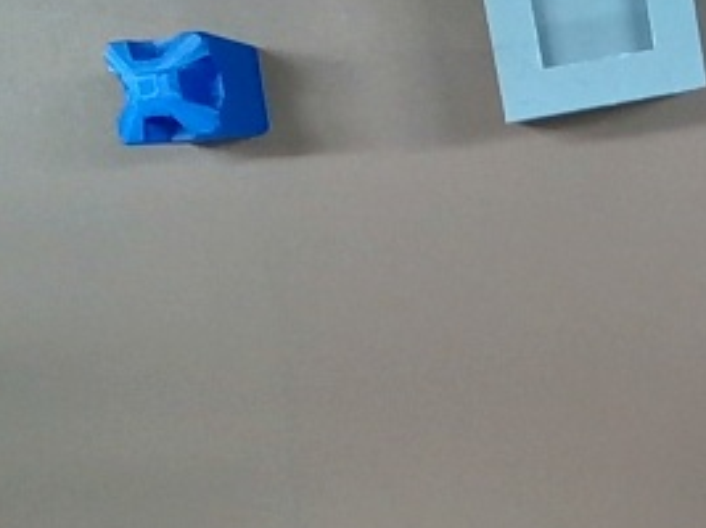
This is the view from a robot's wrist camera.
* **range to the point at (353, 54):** 53.6 cm
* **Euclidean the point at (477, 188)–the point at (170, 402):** 20.2 cm
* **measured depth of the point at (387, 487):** 56.0 cm
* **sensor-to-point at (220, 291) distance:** 56.5 cm
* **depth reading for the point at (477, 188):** 53.2 cm
